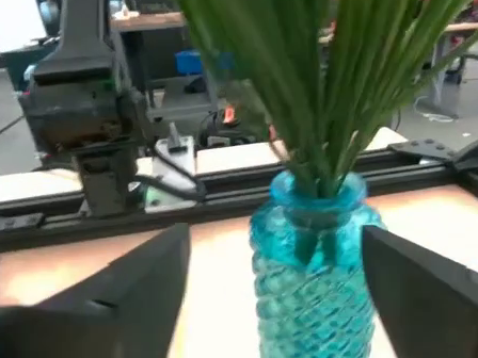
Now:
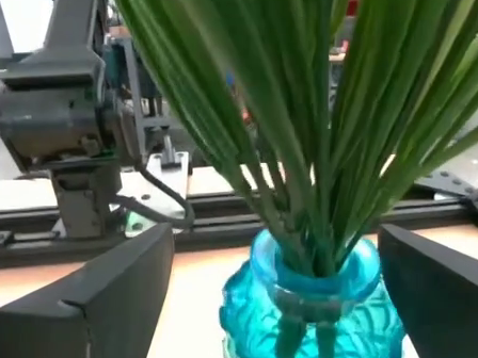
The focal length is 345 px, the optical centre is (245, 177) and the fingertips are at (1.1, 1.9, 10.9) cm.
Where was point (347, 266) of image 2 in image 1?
[341, 192]
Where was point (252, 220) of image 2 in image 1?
[256, 191]
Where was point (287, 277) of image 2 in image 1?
[298, 204]
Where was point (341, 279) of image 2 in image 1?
[339, 197]
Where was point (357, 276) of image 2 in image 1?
[349, 197]
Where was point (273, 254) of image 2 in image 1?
[287, 187]
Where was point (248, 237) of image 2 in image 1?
[253, 206]
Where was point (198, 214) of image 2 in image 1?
[209, 190]
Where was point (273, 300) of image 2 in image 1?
[289, 219]
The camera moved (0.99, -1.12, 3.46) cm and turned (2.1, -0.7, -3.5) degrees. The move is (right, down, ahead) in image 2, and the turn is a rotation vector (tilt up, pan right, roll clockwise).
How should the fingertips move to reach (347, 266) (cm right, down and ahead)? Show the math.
Match in image 1: (341, 192)
Lens distortion: small
Without the rotation = (341, 192) rotated by (-2.1, 0.7, 3.5) degrees = (344, 211)
Parallax in y = 211 - 266 = -55 px
Pixels from centre = 211 - 177 = 34 px
Depth = (focal length * move down - pixels from centre * move ahead) / parallax = (345 * (-1.12) - 34 * 3.46) / (-55) = (-386.4 - 117.64) / (-55) = -504.04 / (-55) = 9.2 cm
Right of the camera = (x - centre x) * depth / focal length = (347 - 245) * 9.2 / 345 = 2.7 cm
Down from the camera = (y - centre y) * depth / focal length = (266 - 177) * 9.2 / 345 = 2.4 cm
From the fingertips = (right, down, depth) - fingertips = (2.7, 2.4, 9.2) - (1.1, 1.9, 10.9) = (1.6, 0.5, -1.7) cm
Is that point where the fingertips would close? yes
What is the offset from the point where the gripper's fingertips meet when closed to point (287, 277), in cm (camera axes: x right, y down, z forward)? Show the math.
Match in image 1: (298, 204)
Lens distortion: small
Without the rotation = (298, 204) rotated by (-2.1, 0.7, 3.5) degrees = (300, 220)
Parallax in y = 220 - 277 = -57 px
Pixels from centre = 220 - 177 = 43 px
Depth = (focal length * move down - pixels from centre * move ahead) / parallax = (345 * (-1.12) - 43 * 3.46) / (-57) = (-386.4 - 148.78) / (-57) = -535.18 / (-57) = 9.4 cm
Right of the camera = (x - centre x) * depth / focal length = (287 - 245) * 9.4 / 345 = 1.1 cm
Down from the camera = (y - centre y) * depth / focal length = (277 - 177) * 9.4 / 345 = 2.7 cm
From the fingertips = (right, down, depth) - fingertips = (1.1, 2.7, 9.4) - (1.1, 1.9, 10.9) = (0.0, 0.8, -1.5) cm
Is that point where the fingertips would close? yes
